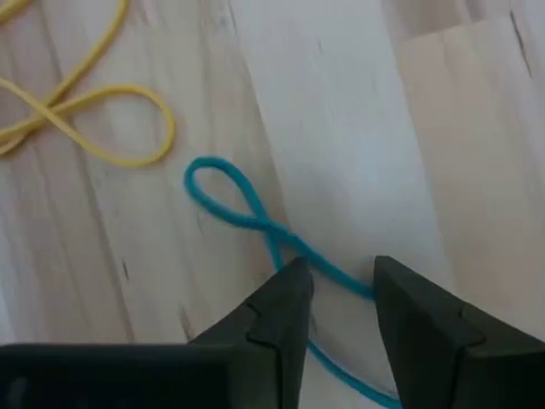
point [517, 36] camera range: 9 centimetres.
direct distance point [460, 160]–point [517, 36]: 3 centimetres.
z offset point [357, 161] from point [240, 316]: 2 centimetres.
